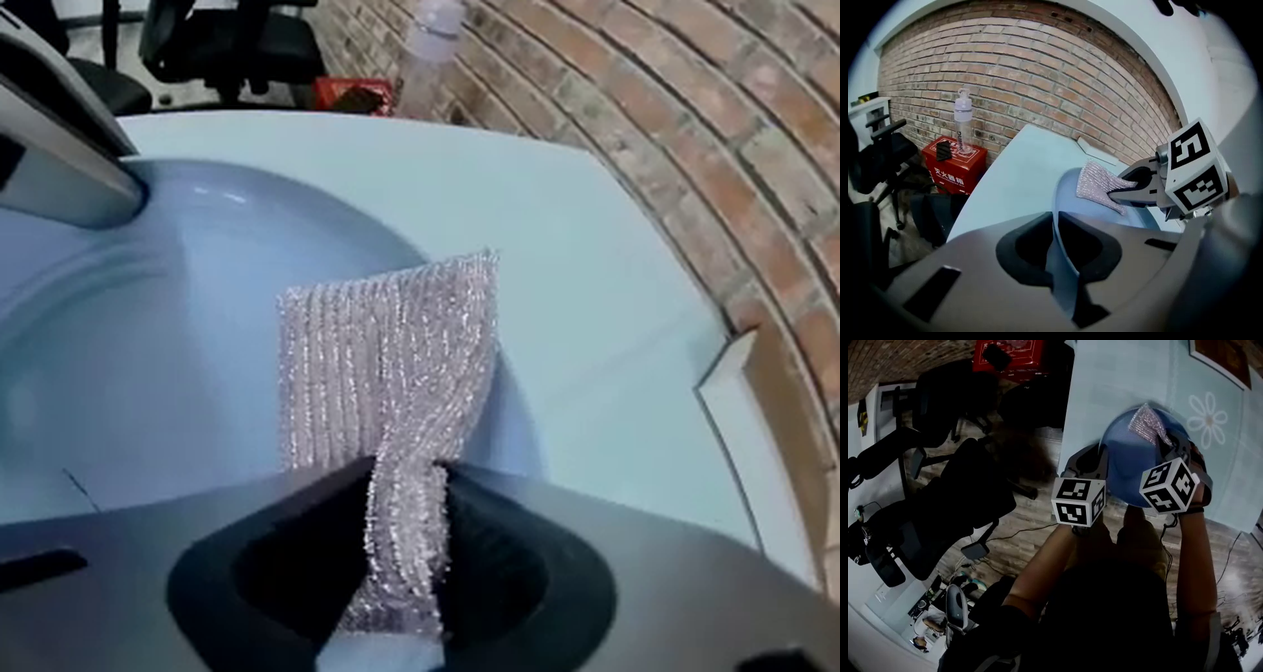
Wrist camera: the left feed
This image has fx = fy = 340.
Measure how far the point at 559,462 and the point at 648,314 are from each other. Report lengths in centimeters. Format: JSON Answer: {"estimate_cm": 17.7}
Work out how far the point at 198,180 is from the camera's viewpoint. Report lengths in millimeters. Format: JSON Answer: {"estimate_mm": 114}
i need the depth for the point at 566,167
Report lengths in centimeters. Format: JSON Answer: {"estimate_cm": 33.4}
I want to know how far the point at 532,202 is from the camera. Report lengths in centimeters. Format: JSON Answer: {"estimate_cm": 26.5}
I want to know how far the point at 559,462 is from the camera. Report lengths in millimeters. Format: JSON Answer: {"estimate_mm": 167}
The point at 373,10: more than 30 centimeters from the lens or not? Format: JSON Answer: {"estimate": true}
